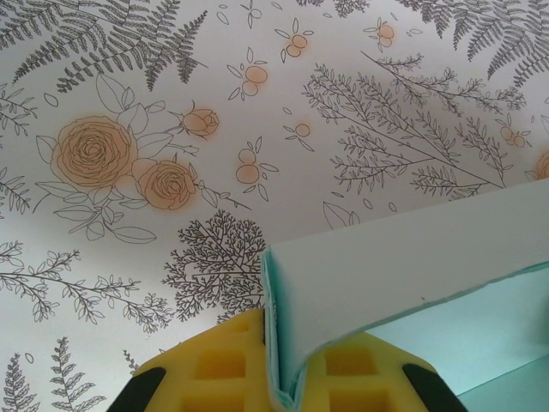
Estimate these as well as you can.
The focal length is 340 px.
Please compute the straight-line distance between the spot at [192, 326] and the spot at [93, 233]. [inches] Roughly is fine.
3in
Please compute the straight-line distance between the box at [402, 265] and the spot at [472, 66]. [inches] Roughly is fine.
9in
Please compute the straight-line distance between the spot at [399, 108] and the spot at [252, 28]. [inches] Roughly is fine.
4in
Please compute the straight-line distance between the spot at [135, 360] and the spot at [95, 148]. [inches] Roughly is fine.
4in
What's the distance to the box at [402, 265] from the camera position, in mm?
70mm
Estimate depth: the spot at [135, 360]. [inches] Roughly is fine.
6in
